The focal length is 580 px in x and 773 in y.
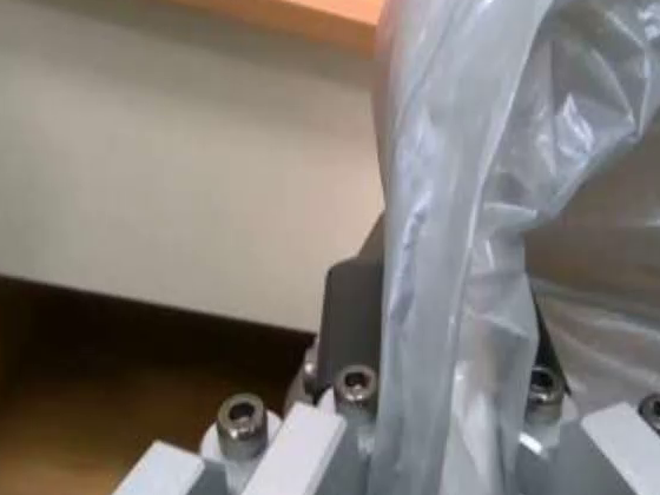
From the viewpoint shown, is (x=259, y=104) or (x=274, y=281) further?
(x=274, y=281)

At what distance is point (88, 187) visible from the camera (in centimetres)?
32.2

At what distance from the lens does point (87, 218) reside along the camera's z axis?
0.33 metres

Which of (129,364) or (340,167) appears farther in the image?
(129,364)

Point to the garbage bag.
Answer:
[455, 311]

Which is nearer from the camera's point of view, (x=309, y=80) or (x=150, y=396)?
(x=309, y=80)

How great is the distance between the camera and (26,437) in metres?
0.53

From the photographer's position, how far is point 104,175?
32.0cm

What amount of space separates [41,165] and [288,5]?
0.502ft

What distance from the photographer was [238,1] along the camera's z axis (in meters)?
0.27

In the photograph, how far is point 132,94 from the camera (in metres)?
0.30

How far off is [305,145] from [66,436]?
0.37 metres

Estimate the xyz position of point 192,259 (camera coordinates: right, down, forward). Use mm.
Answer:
(-82, 5, 342)

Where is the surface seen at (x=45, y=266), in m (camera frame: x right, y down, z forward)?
(-0.166, 0.008, 0.340)

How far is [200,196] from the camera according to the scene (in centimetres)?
32.6

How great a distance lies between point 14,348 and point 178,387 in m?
0.16

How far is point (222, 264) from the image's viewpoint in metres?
0.34

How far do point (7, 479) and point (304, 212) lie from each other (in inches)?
13.93
